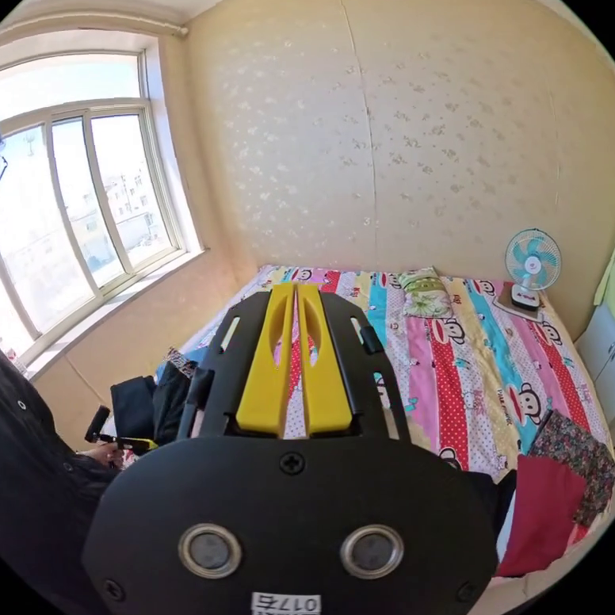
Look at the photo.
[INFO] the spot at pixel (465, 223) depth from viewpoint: 4.8ft
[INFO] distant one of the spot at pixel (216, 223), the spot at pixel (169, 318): the spot at pixel (216, 223)
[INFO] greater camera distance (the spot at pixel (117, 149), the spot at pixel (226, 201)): the spot at pixel (226, 201)
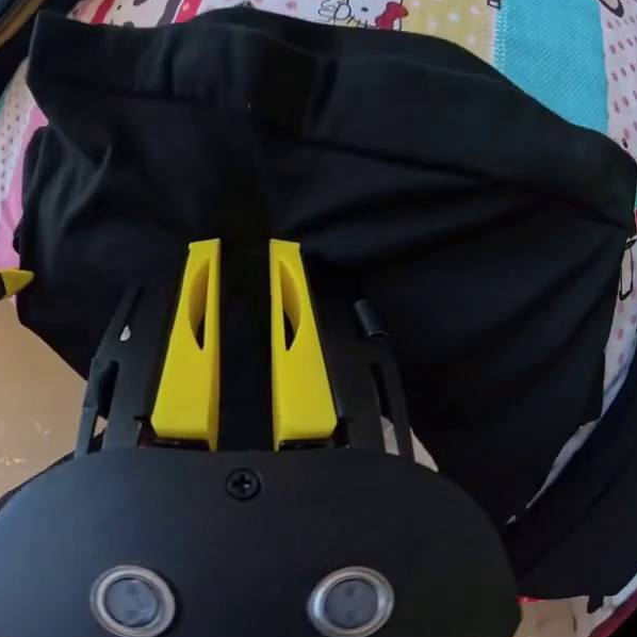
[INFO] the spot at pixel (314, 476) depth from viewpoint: 0.2ft
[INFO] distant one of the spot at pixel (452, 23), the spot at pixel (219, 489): the spot at pixel (452, 23)
